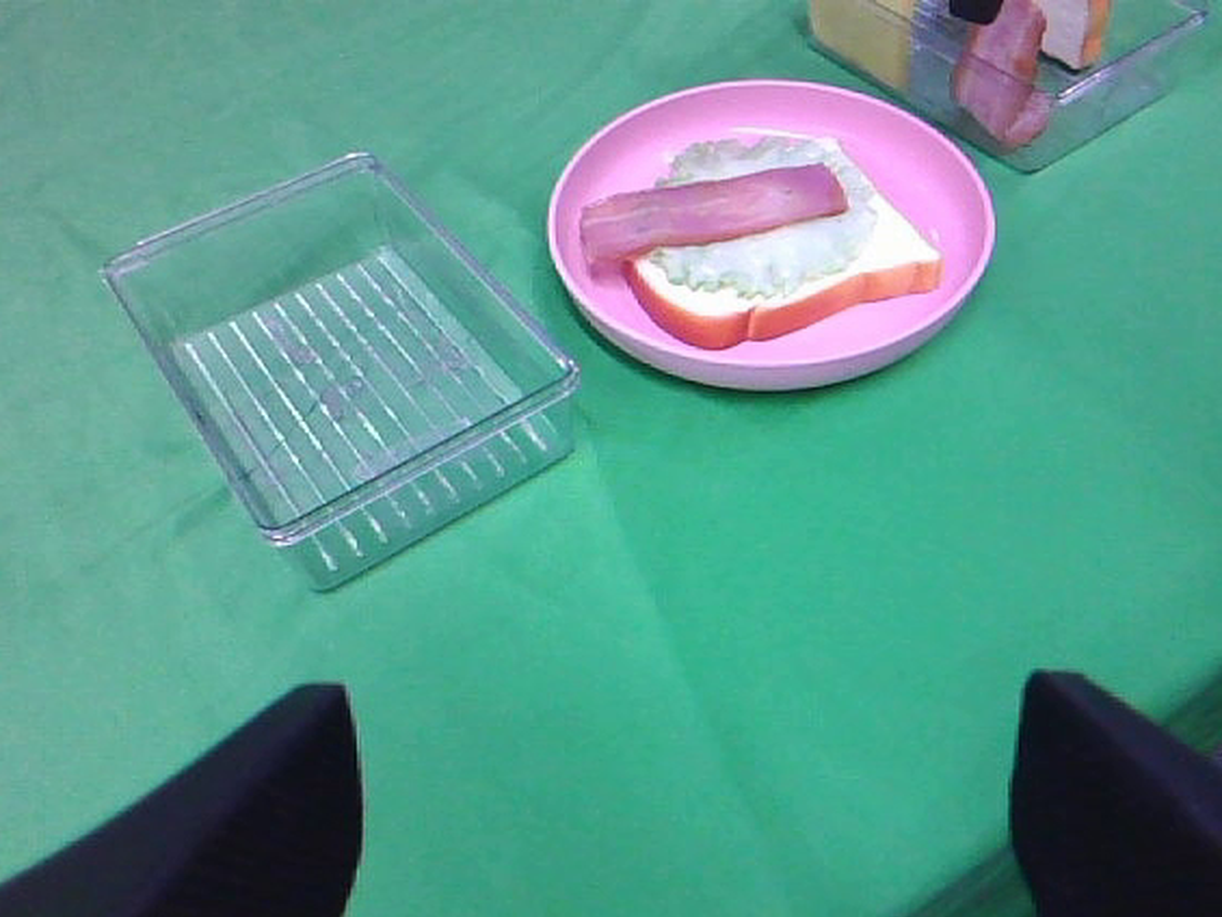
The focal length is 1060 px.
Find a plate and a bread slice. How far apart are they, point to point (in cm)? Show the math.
Plate: pixel (924, 174), depth ~ 54.2 cm
Bread slice: pixel (894, 264), depth ~ 49.5 cm
Gap across the image ~ 6.0 cm
Depth gap = 54.2 - 49.5 = 4.7 cm
Distance = sqrt(gap across the image**2 + depth gap**2) = sqrt(6.0**2 + 4.7**2) = 7.6 cm
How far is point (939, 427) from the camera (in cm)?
46.5
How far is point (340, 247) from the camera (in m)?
0.537
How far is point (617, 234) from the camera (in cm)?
50.8
